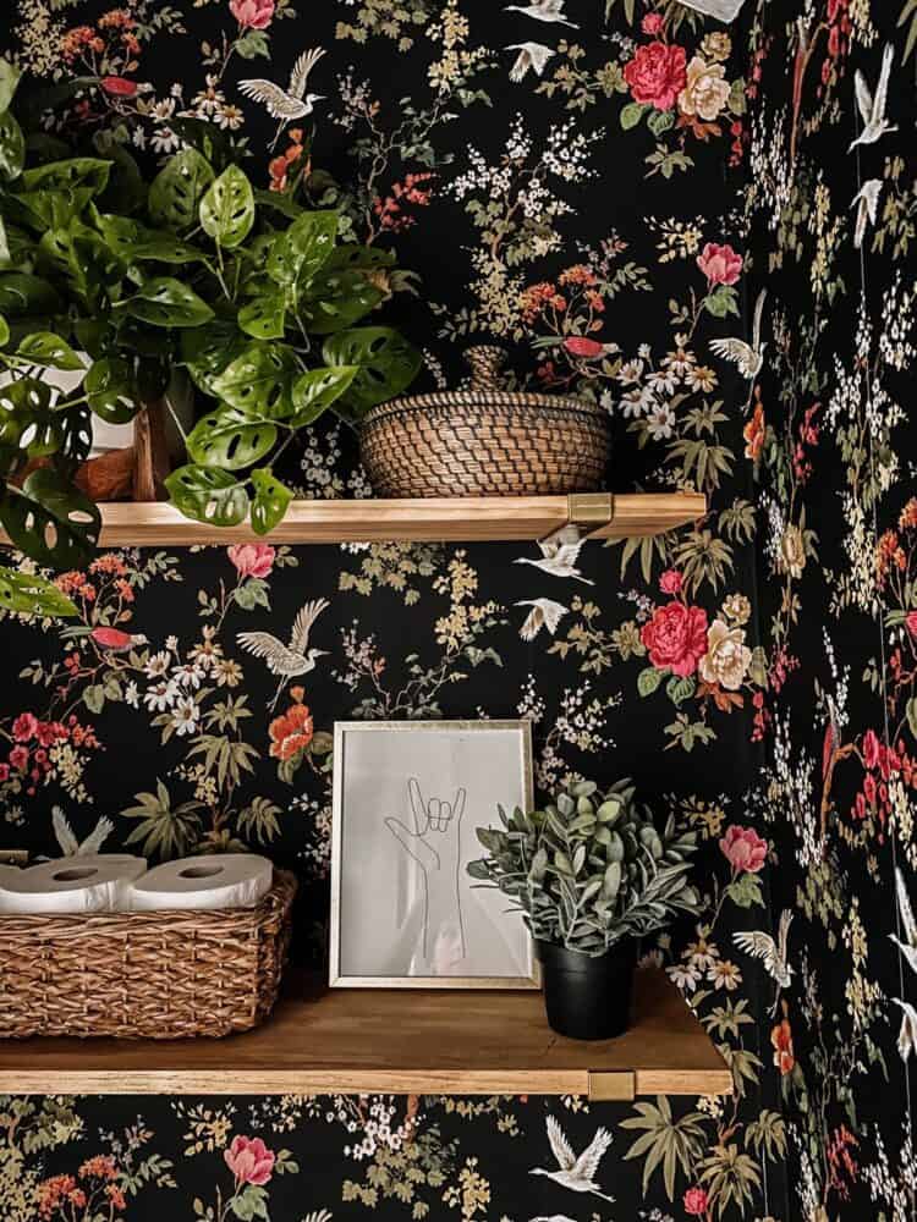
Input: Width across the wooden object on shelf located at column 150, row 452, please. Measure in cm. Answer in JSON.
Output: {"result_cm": 2.7}
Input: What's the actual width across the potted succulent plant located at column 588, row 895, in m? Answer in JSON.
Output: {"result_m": 0.170}
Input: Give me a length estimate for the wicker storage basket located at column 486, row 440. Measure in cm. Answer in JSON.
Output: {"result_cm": 19.4}
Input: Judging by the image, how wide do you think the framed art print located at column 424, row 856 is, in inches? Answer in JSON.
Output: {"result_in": 6.8}
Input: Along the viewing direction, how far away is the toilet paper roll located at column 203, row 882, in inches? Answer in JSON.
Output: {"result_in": 53.5}
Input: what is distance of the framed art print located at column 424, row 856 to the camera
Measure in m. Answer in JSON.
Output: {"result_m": 1.478}
